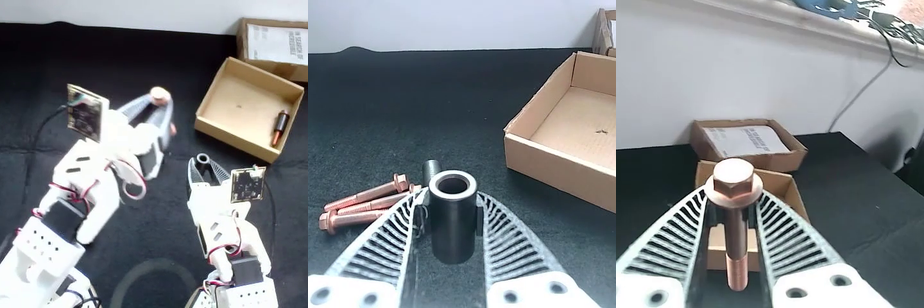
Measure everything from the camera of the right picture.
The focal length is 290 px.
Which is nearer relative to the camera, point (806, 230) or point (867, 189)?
point (806, 230)

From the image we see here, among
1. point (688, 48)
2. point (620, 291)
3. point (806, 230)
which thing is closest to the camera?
point (620, 291)

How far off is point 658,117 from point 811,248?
52.7 cm

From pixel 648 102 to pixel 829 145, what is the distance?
1.825ft

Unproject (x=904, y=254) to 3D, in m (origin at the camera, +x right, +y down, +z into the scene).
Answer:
(0.253, 0.189, 0.567)

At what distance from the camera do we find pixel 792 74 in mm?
699

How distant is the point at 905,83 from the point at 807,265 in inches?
41.50

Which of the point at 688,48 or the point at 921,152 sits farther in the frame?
the point at 921,152

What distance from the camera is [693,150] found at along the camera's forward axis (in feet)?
2.033

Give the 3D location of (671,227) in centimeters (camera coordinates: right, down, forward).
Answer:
(-3.4, 2.6, 10.1)

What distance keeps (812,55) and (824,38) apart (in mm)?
46

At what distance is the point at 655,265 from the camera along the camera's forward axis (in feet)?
0.282

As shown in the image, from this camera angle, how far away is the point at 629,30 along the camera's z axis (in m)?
0.448

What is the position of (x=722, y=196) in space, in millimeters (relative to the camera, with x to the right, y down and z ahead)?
(-19, 17, 118)

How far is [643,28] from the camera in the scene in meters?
0.459

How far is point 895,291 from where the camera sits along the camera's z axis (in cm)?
47.0

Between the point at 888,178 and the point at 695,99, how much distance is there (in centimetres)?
60.3

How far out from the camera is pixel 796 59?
68.0 centimetres

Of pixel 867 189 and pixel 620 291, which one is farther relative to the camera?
pixel 867 189

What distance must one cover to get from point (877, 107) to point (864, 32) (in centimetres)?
34.8

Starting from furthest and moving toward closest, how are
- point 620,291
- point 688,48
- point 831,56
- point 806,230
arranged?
point 831,56 > point 688,48 > point 806,230 > point 620,291

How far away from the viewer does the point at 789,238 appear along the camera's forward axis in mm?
99

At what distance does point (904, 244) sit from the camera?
59.8cm
